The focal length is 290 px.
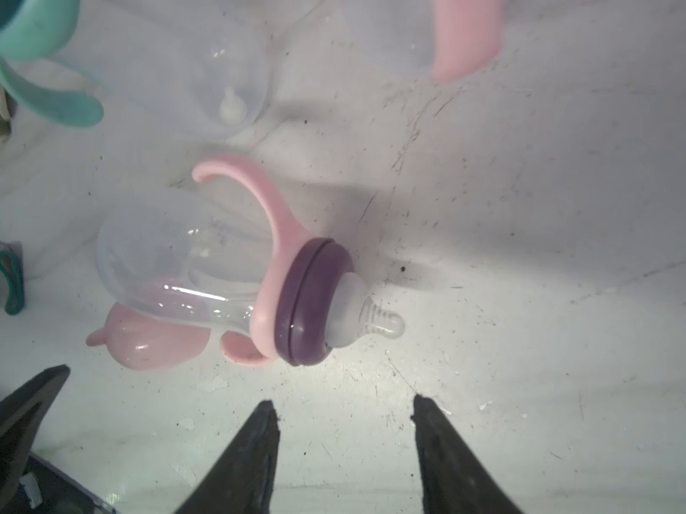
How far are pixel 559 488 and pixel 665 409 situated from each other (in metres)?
0.066

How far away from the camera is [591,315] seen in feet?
0.496

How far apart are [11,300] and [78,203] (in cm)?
14.8

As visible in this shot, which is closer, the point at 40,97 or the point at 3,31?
the point at 3,31

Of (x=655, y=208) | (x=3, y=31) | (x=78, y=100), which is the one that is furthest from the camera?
(x=78, y=100)

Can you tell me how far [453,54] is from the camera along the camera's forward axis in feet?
0.273

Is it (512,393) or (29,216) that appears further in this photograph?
(29,216)

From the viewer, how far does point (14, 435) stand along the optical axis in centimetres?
13.8

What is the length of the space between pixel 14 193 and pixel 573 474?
0.544 meters

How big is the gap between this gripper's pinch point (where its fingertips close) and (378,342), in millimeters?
98

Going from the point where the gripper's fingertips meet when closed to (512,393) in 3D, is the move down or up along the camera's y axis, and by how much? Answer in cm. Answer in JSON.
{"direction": "down", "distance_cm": 2.4}

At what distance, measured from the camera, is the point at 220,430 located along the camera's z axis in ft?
0.806

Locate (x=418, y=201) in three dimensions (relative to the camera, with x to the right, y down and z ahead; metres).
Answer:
(0.045, -0.031, 0.174)

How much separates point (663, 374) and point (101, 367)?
1.414ft

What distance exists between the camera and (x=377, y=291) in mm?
188

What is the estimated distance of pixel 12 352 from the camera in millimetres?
348

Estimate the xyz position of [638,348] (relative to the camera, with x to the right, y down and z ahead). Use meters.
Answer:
(0.149, 0.043, 0.146)

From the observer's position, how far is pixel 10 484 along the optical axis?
14.5 cm

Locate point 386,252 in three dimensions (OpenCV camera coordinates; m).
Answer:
(0.027, -0.003, 0.184)

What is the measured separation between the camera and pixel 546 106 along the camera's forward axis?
5.84 inches

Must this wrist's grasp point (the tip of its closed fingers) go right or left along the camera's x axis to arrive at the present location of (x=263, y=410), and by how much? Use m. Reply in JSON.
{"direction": "left", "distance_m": 0.025}

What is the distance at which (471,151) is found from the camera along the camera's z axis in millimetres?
162

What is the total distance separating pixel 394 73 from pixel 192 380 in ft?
0.888

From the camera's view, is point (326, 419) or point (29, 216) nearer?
point (326, 419)

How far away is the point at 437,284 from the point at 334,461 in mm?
143

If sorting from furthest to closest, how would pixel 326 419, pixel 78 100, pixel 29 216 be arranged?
pixel 29 216 > pixel 326 419 > pixel 78 100

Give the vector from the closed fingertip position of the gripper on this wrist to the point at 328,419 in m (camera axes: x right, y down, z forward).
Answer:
(-0.011, 0.061, 0.114)
